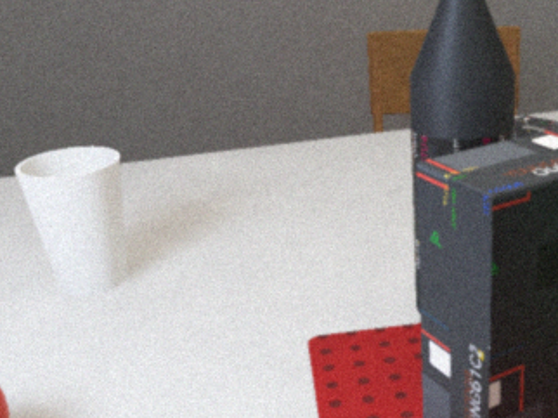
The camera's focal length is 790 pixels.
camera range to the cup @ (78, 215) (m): 0.68
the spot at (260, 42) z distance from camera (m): 2.82
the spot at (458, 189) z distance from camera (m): 0.35
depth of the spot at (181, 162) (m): 1.05
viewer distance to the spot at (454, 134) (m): 0.54
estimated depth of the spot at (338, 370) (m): 0.56
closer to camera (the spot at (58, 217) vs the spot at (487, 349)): spot at (487, 349)
